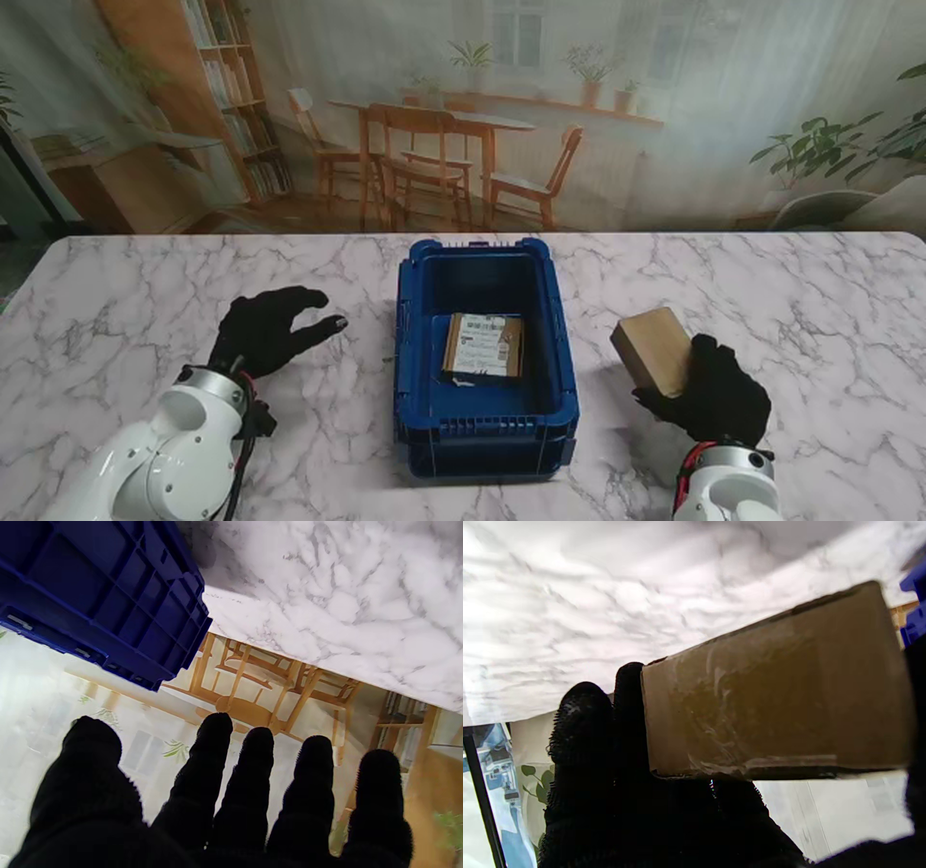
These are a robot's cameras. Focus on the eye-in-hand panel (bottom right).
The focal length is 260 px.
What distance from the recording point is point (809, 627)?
0.062 meters

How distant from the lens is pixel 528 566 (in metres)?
0.134

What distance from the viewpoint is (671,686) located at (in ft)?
0.286

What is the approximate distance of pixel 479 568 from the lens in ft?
0.416

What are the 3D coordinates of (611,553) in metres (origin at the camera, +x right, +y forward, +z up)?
(-0.042, 0.138, 0.073)

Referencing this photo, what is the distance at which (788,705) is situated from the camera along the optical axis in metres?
0.066

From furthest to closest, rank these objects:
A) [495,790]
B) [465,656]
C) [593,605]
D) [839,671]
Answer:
[495,790], [465,656], [593,605], [839,671]

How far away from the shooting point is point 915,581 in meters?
0.231

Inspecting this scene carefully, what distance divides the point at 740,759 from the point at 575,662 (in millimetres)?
279

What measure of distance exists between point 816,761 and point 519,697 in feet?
1.475

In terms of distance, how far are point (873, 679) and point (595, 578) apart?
15.4 centimetres

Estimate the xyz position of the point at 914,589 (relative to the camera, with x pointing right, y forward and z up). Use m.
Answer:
(0.213, 0.242, 0.102)

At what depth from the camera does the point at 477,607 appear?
6.16 inches

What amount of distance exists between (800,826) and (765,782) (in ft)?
0.382

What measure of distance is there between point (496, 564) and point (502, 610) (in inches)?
1.88

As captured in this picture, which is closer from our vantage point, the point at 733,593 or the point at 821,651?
the point at 821,651

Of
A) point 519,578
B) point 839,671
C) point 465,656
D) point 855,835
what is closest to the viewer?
point 839,671

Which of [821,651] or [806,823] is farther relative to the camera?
[806,823]

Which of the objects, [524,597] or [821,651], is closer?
[821,651]

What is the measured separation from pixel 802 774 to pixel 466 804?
1983 mm

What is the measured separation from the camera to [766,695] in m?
0.069

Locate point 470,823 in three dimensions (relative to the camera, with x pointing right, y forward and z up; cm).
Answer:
(-121.2, 146.2, -70.0)

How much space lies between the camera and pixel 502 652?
23.0cm
